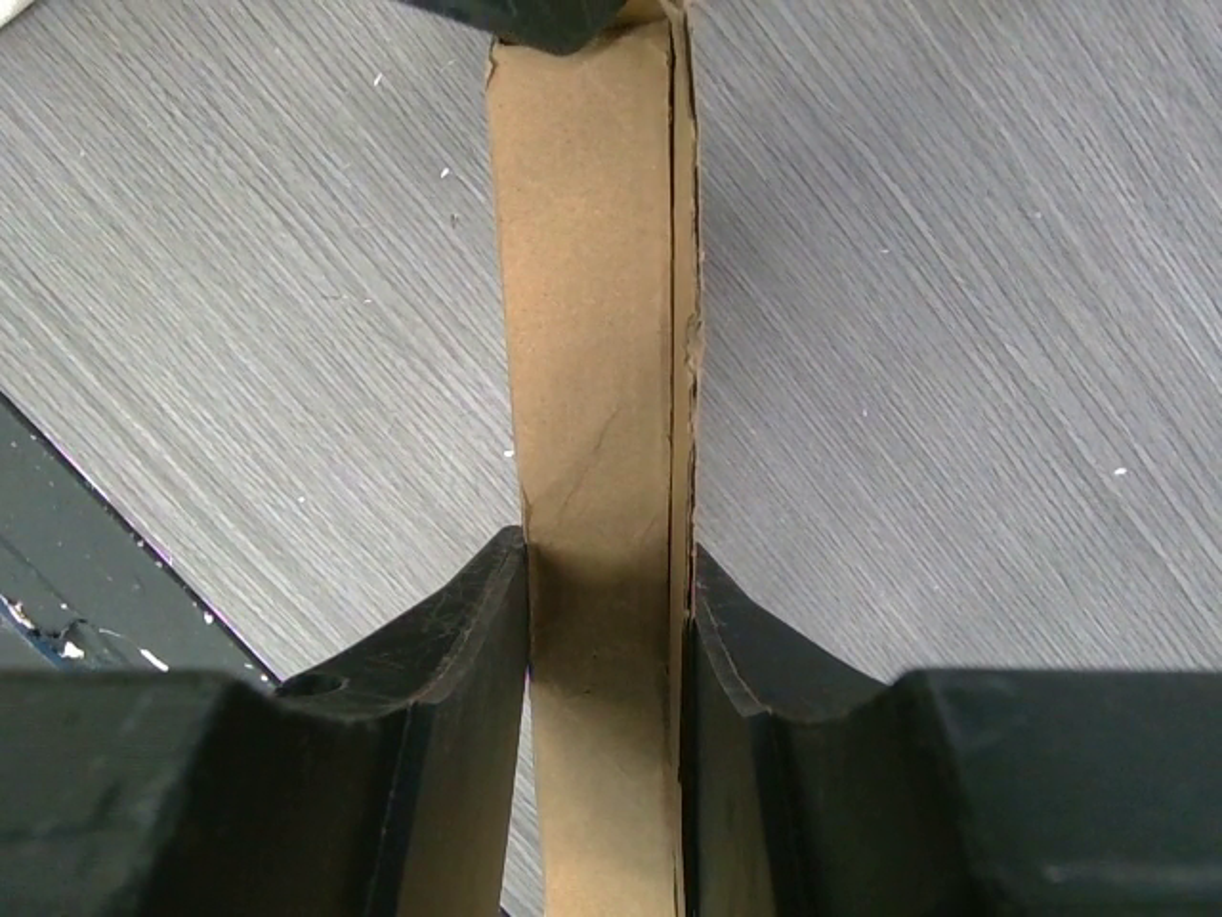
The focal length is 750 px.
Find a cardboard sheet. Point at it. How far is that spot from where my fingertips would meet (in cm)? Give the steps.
Where the fingertips would meet: at (599, 548), depth ≈ 14.9 cm
Cardboard sheet: at (592, 128), depth ≈ 10.7 cm
Ahead = object depth - fingertip depth = 10.7 - 14.9 = -4.2 cm
Right of the fingertips ≈ 0.0 cm
Down from the fingertips ≈ -6.5 cm
Distance = √(ahead² + right² + down²) = √((-4.2)² + 0.0² + (-6.5)²) = 7.7 cm
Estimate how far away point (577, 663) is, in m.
0.13
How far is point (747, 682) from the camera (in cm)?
7.5
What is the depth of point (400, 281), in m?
0.25
